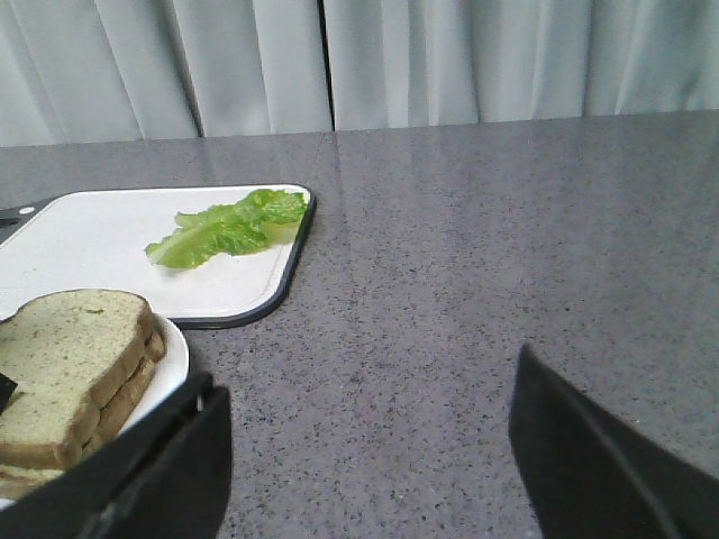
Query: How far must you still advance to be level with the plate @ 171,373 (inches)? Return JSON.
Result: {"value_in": 8.6}
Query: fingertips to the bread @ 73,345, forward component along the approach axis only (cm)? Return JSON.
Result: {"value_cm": 21.3}
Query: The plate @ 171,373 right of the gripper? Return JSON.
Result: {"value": false}
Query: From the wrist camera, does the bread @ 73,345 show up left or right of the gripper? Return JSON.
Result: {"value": "left"}
